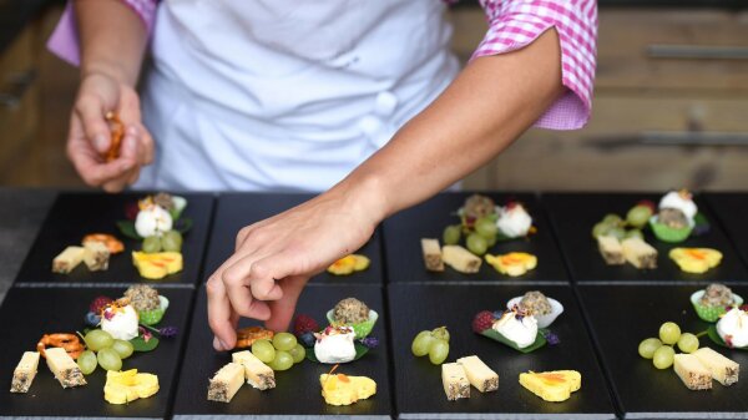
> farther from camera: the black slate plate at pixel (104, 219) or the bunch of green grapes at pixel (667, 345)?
The black slate plate
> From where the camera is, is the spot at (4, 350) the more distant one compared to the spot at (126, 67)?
No
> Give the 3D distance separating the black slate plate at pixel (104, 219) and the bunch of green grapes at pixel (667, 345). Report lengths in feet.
2.4 feet
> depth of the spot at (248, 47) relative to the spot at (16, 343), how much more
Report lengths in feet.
1.5 feet
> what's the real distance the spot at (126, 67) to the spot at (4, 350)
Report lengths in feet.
1.9 feet
